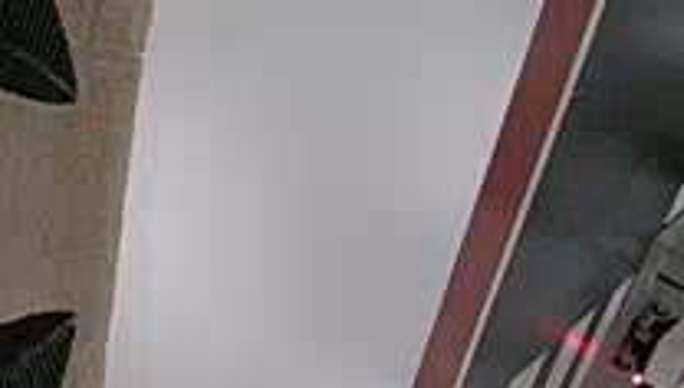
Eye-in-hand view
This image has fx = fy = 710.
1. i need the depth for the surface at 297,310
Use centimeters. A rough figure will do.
51
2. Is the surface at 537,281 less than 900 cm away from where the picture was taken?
Yes
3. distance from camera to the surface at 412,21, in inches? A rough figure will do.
18
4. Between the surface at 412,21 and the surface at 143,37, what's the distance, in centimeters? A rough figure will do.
21
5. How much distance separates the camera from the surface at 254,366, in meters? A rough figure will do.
0.49
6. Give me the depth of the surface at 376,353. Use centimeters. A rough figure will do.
65
